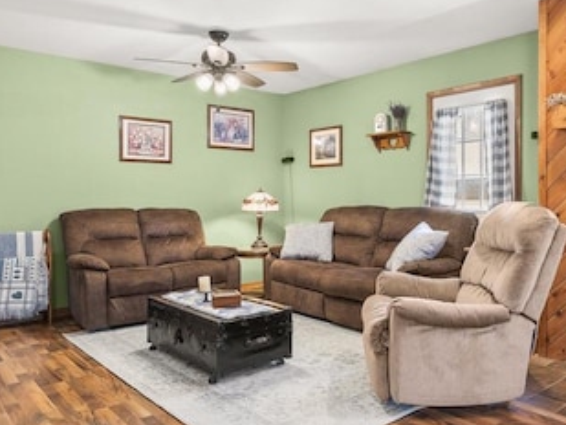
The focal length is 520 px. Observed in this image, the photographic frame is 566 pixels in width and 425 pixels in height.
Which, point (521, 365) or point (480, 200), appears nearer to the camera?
point (521, 365)

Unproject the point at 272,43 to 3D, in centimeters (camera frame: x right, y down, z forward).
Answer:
(-8, -151, 466)

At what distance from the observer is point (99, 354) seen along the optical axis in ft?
12.9

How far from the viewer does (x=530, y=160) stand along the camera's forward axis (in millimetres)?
4181

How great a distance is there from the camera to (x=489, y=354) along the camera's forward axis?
8.71 feet

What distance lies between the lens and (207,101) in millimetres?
6198

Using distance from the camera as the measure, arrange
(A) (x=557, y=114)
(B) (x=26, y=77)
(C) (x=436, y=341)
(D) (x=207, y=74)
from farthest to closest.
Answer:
(B) (x=26, y=77), (D) (x=207, y=74), (A) (x=557, y=114), (C) (x=436, y=341)

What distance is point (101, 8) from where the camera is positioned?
3.89 m

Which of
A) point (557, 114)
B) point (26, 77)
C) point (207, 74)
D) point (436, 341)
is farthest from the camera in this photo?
point (26, 77)

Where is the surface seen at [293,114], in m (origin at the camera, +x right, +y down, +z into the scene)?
(0.17, -1.26, 6.71)

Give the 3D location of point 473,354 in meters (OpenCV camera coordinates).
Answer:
(0.99, 0.73, 2.65)

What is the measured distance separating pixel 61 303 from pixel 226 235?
1.94 metres

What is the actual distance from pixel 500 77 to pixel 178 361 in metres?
3.46

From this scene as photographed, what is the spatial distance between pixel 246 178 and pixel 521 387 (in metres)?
4.40

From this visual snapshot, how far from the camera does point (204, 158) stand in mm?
6192

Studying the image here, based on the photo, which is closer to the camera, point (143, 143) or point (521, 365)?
point (521, 365)

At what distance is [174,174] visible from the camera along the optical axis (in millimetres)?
5988

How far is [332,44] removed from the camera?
15.3 feet

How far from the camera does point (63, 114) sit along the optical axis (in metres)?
5.29

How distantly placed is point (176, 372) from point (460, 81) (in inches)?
137

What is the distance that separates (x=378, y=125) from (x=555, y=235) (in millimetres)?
2873

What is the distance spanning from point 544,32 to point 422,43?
127 cm

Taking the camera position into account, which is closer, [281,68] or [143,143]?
[281,68]
